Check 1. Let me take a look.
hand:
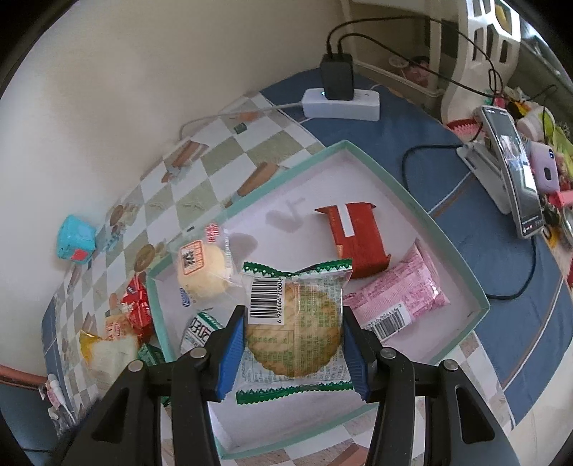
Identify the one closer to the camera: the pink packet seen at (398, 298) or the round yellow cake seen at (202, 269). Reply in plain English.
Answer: The pink packet is nearer.
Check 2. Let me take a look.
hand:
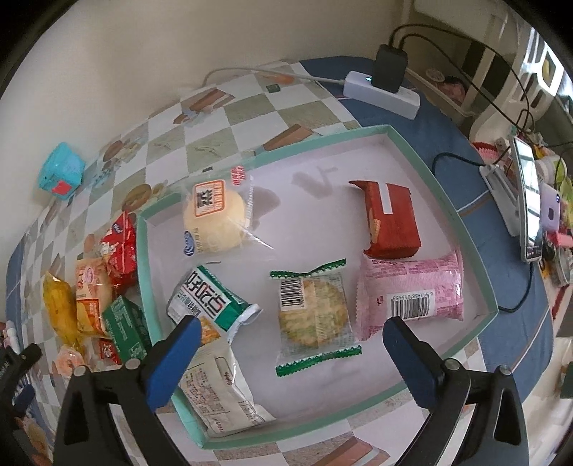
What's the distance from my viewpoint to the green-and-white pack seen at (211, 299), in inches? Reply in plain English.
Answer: Estimated at 6.1 in.
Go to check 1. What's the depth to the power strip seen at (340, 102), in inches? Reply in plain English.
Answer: About 9.9 in from the camera.
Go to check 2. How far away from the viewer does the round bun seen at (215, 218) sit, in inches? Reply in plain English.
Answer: I'd estimate 6.0 in.
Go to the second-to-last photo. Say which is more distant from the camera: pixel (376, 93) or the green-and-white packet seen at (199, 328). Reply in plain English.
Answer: Pixel (376, 93) is the farther one.
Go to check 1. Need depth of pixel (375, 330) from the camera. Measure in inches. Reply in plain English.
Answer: About 5.8 in.
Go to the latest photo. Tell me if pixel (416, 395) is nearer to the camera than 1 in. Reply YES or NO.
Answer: NO
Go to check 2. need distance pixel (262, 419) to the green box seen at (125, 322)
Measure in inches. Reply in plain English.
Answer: About 5.8 in apart.
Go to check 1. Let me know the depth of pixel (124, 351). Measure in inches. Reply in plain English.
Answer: 8.0 in or so.
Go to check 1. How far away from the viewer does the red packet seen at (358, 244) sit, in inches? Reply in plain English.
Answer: 7.1 in from the camera.
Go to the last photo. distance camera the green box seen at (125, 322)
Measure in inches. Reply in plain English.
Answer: Depth: 6.1 in.
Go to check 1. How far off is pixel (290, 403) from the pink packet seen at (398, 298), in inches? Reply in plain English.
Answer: It's about 5.3 in.
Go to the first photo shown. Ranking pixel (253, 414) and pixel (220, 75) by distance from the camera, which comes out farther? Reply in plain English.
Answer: Pixel (220, 75), it's more distant.
